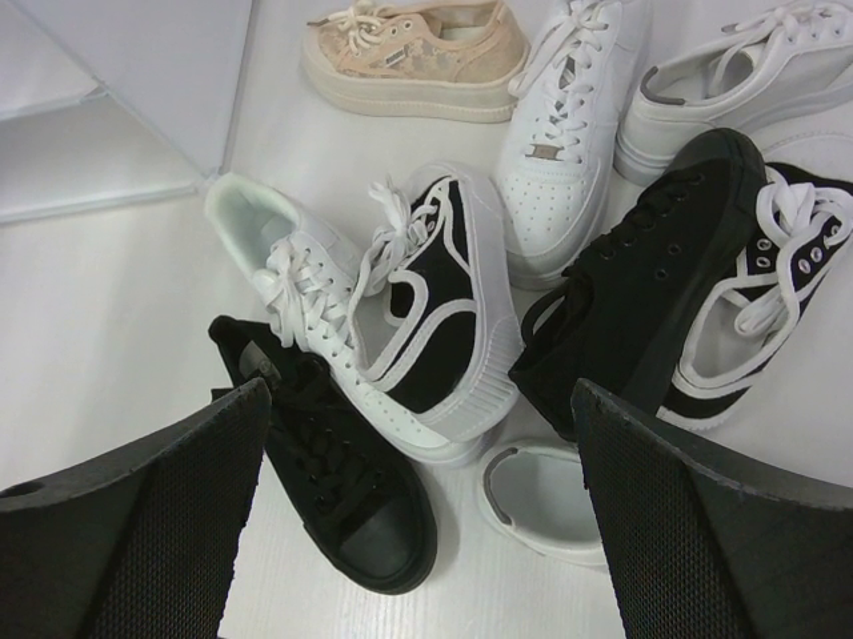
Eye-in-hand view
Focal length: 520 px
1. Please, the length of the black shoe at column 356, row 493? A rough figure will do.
Approx. 21cm
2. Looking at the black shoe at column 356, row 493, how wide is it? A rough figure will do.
Approx. 8cm
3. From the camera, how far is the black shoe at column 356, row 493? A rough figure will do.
Approx. 36cm
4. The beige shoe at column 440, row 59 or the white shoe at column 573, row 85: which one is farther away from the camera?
The beige shoe
